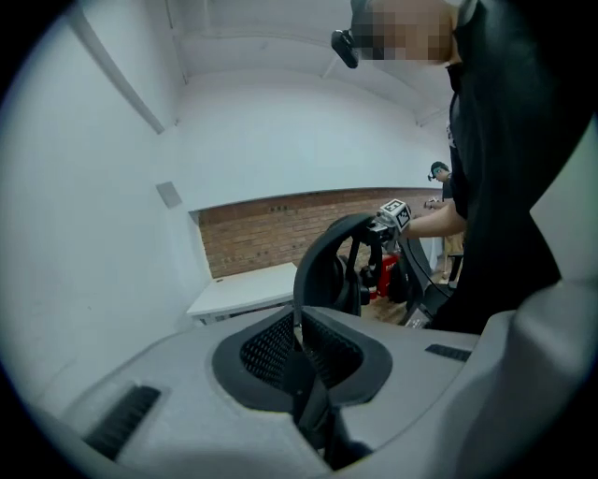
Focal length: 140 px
At which pixel can you see the desk, and how far away, in centimeters?
column 248, row 290, 91.9 centimeters
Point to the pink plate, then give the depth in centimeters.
not in the image
